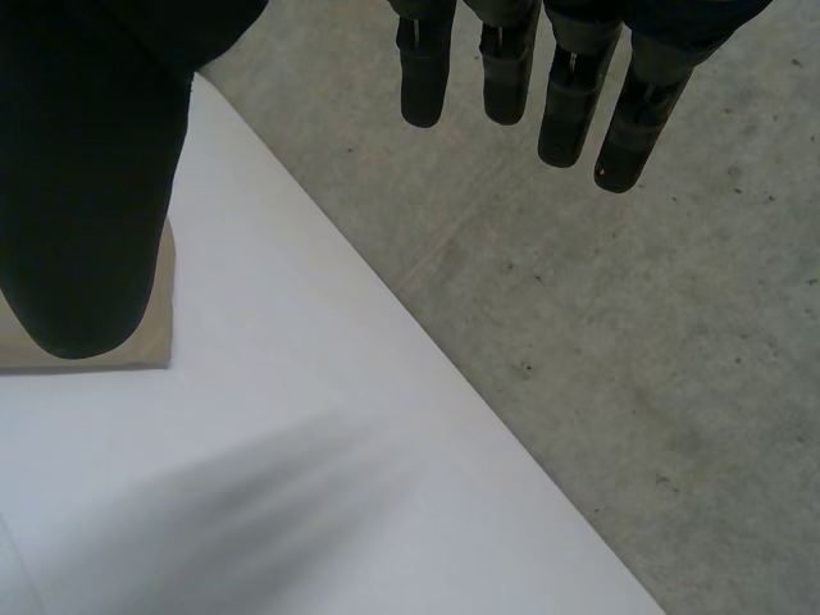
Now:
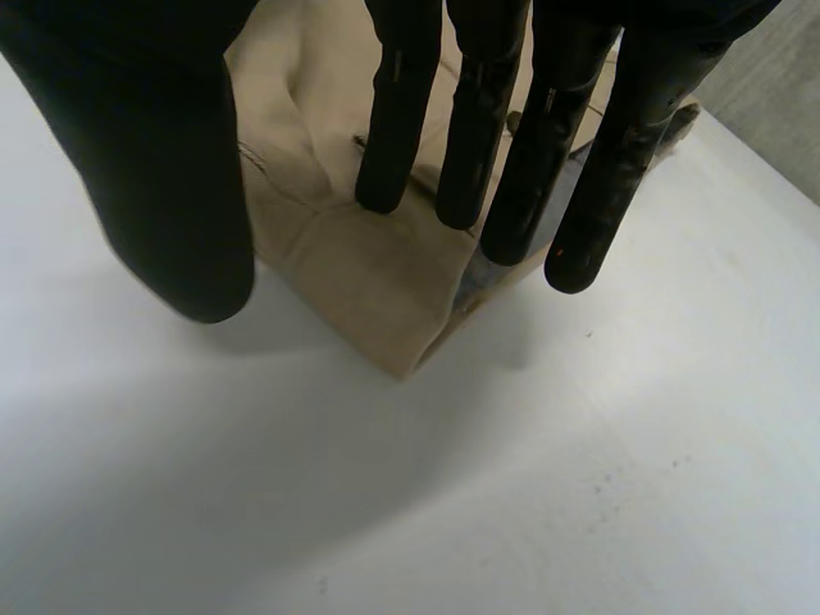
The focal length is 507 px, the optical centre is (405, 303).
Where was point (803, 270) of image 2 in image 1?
[412, 461]
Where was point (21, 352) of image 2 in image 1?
out of view
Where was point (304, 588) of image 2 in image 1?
out of view
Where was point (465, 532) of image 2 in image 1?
out of view
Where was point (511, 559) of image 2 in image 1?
out of view
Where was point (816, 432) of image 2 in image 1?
out of view
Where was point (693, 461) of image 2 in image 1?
out of view
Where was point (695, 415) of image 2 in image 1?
out of view
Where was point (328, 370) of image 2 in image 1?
out of view
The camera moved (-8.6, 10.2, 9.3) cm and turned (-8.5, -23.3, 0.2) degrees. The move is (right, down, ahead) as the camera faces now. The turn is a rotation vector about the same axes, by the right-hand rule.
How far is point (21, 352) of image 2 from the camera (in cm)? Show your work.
Same point in image 1: out of view, so can't triangulate
Estimated depth ≈ 10.0 cm
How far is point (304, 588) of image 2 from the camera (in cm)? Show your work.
Same point in image 1: out of view, so can't triangulate
Estimated depth ≈ 9.4 cm
